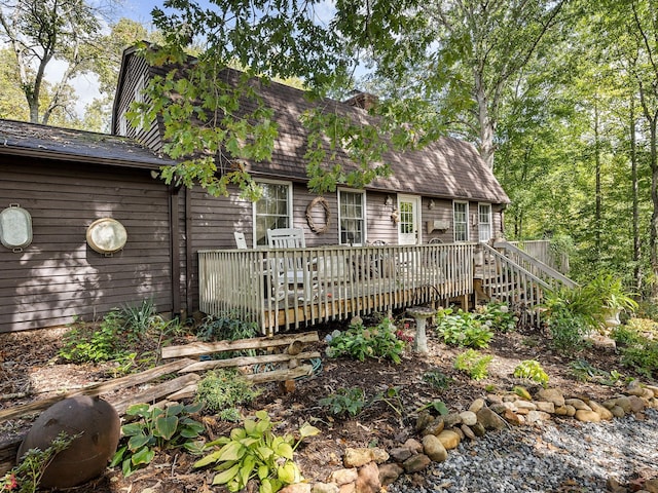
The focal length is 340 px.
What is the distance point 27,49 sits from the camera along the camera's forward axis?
494 inches

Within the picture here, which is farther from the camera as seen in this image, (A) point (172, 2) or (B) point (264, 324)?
(B) point (264, 324)

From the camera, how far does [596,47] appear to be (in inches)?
420

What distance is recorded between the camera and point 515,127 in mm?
14930

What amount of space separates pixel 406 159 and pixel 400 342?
668 cm

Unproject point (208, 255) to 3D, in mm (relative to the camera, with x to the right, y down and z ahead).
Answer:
(-1998, 145, 5691)

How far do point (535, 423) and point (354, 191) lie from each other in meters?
6.22

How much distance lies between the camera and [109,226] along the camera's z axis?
5375 millimetres

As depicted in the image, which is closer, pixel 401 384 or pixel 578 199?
pixel 401 384

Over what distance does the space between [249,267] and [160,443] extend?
2262 mm

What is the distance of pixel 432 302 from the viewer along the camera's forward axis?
6.67 meters

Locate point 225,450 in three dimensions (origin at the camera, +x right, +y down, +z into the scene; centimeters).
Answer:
(-66, 131, 220)

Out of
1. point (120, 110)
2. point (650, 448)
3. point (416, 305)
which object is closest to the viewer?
point (650, 448)

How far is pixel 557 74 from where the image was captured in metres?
13.2

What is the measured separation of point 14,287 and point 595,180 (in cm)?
1723

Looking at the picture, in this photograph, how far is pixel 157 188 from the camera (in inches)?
233

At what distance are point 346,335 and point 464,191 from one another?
26.1ft

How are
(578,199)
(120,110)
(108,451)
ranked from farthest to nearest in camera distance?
(578,199) → (120,110) → (108,451)

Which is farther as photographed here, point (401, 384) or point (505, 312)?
point (505, 312)

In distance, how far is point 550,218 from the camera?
15680 mm

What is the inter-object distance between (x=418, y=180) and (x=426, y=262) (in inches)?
166

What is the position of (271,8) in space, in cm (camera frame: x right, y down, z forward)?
(-60, -249, 360)

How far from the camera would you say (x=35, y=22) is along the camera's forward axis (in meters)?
12.1
